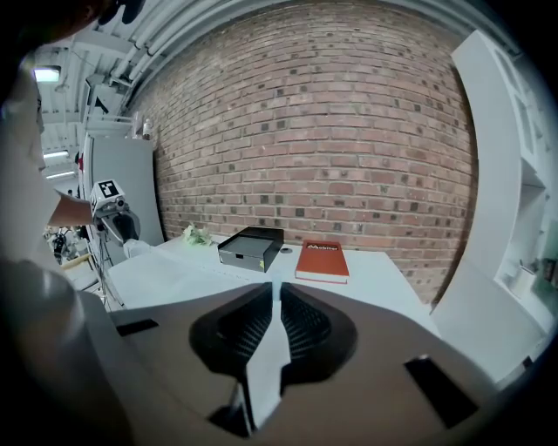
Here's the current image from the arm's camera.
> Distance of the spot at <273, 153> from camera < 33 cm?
no
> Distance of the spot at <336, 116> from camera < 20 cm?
no
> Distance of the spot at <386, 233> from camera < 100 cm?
yes
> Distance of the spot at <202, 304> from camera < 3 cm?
no
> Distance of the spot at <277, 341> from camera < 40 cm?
yes
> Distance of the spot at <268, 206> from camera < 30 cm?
no
